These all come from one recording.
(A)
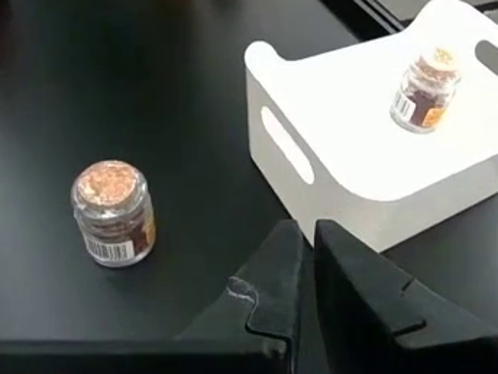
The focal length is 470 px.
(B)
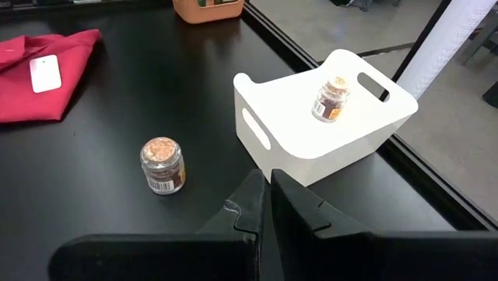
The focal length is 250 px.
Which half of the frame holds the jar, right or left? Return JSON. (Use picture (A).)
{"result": "left"}
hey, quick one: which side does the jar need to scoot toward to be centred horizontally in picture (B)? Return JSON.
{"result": "right"}
